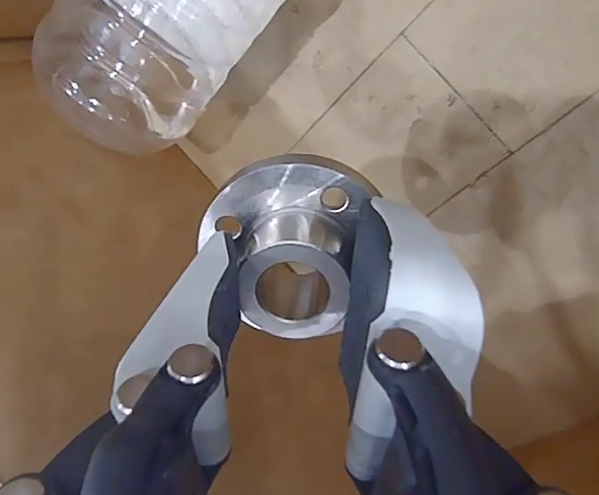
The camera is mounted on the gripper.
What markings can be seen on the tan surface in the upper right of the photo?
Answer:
Thin, dark straight lines run across the surface.
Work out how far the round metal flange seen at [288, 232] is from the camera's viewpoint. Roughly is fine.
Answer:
0.12 m
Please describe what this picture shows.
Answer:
A two-fingered gripper is positioned around a shiny metal part with a round flange and a central hole, with a clear plastic container lying nearby on a tan and brown surface.
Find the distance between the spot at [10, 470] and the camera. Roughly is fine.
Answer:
0.12 m
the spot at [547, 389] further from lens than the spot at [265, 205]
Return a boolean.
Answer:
True
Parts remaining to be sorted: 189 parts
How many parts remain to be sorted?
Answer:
189 parts
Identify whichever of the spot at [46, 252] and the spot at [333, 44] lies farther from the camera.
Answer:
The spot at [333, 44]
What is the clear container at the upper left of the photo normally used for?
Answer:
Holding or storing contents
